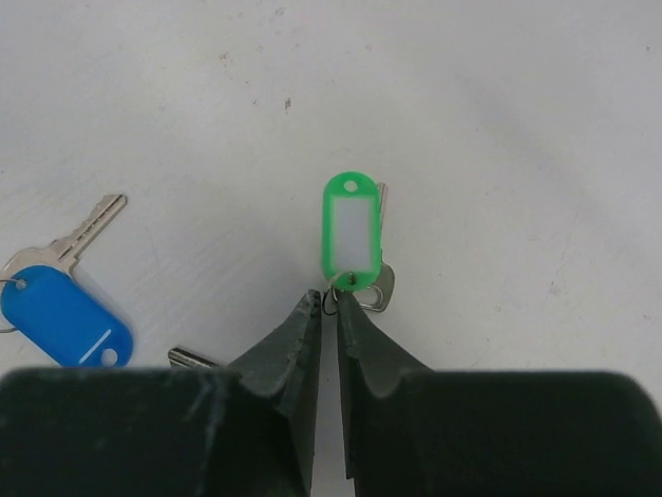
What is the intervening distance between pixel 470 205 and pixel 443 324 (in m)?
0.05

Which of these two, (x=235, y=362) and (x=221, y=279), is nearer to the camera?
(x=235, y=362)

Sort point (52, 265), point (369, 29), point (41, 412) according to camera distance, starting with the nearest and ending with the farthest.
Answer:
point (41, 412), point (52, 265), point (369, 29)

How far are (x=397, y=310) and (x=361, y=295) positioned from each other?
1.5 cm

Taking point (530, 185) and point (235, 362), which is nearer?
point (235, 362)

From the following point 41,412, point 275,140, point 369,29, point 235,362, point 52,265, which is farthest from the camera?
point 369,29

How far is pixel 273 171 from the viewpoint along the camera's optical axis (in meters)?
0.17

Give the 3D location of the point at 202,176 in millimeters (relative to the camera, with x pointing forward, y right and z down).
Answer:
(162, -51, -28)

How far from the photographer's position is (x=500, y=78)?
19.3 cm

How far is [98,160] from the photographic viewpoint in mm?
158

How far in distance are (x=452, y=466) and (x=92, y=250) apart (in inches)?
6.06

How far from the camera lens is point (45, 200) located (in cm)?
15.2

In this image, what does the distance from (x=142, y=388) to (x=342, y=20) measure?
0.644 ft

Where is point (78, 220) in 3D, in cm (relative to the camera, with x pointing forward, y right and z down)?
(15.1, -9.3, -1.0)

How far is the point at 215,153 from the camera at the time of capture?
165 mm

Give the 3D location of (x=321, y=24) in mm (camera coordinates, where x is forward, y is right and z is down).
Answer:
(188, -4, -102)

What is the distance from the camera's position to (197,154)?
0.16 metres

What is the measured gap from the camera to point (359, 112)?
17.8cm

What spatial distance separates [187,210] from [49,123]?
0.07m

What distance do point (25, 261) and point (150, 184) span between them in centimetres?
5.0

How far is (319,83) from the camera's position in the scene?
0.588ft

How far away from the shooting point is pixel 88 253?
0.488ft

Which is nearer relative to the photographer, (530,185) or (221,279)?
(221,279)
